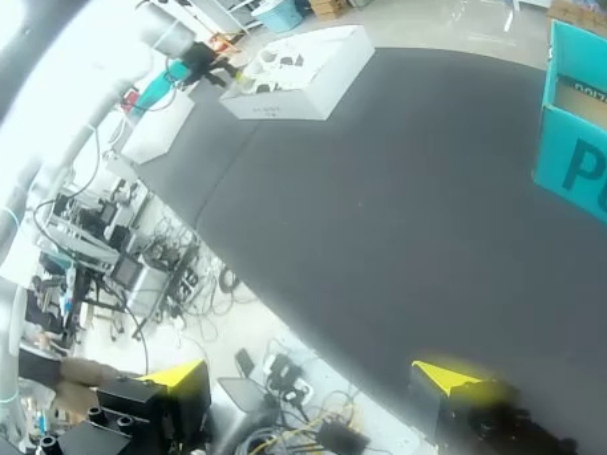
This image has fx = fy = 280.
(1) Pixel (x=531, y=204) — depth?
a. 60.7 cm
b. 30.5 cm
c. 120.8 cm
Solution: b
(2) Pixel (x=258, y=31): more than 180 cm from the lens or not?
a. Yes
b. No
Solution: a
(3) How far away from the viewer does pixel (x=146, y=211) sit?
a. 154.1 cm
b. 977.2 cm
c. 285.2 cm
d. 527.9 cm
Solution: c
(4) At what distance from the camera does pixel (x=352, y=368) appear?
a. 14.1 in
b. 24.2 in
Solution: a
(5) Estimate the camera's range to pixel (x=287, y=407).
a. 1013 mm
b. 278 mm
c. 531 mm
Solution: a
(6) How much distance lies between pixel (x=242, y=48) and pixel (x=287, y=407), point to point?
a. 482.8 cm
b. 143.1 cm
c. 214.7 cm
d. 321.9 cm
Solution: a
